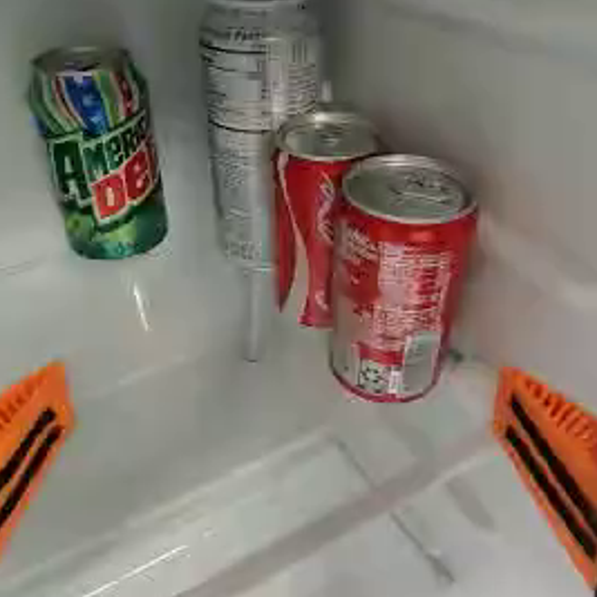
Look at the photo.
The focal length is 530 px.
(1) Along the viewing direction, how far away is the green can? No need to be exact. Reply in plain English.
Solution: The distance between the camera and the green can comes out to 11 in.
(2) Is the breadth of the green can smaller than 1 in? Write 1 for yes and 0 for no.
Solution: 0
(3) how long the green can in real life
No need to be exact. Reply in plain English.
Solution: The physical length of the green can comes to roughly 5 in.
